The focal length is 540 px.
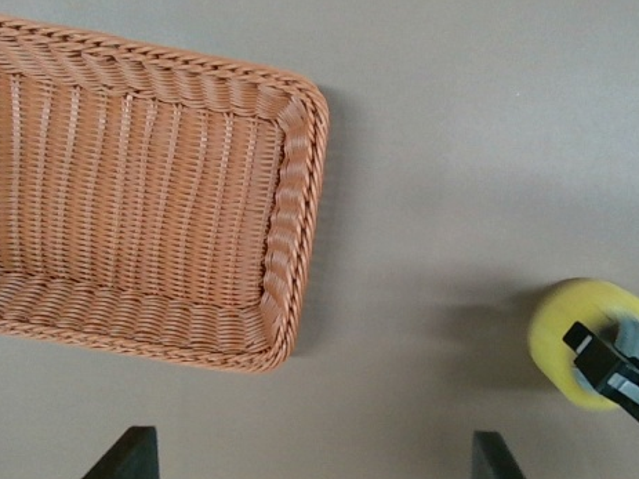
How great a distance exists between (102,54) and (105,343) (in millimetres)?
229

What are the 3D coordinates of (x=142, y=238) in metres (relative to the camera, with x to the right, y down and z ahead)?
(-0.159, -0.001, 0.491)

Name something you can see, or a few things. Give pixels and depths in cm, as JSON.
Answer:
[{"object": "basket", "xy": [297, 196], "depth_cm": 43.2}, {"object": "tape", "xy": [555, 334], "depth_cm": 46.3}]

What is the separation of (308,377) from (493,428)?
195 millimetres

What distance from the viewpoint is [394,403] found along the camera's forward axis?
51.9 cm

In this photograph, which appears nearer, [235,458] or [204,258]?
[204,258]

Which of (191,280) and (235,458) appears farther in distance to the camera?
(235,458)

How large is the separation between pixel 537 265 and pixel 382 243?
0.150 m

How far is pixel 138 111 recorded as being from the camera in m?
0.469

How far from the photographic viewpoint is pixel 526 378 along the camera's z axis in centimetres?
51.5

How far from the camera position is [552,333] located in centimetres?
46.4

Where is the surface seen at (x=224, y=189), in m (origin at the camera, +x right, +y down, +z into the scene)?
(-0.083, -0.043, 0.479)

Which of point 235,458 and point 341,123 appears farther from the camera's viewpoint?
point 235,458

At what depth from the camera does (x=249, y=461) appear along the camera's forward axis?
530 mm

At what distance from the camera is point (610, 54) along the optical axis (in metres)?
0.463

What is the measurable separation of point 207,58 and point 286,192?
0.121 metres

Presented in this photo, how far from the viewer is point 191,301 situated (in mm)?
500

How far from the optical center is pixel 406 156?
1.571 ft
